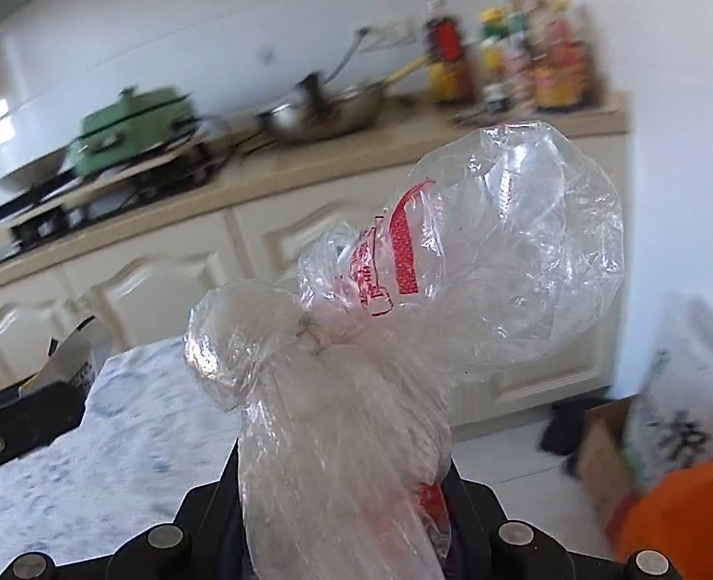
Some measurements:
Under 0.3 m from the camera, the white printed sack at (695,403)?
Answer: Nope
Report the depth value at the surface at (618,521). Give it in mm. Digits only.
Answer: 777
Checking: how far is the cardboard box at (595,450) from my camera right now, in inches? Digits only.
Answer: 34.6
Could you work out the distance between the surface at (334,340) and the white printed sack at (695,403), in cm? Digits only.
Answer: 74.5
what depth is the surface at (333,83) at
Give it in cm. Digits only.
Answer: 125.7
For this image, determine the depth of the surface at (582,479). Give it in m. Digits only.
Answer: 0.938
